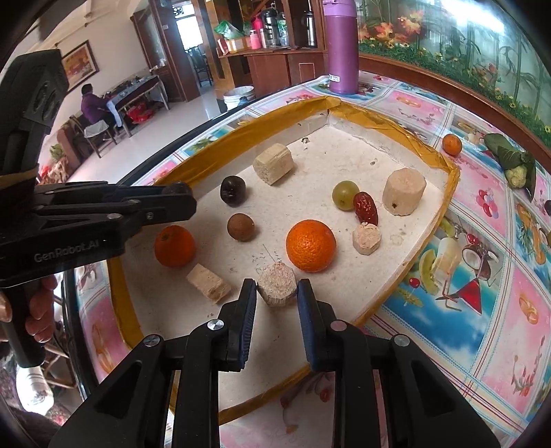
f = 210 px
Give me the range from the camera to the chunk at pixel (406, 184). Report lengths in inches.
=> 5.8 in from the camera.
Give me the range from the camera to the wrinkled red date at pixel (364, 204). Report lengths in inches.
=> 5.9 in from the camera.
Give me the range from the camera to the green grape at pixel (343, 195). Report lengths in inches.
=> 6.5 in from the camera.
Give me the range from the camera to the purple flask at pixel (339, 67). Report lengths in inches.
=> 12.1 in from the camera.
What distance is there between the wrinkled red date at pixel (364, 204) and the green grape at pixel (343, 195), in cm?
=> Looks like 2.1 cm.
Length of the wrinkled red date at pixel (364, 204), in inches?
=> It's about 1.0 in long.
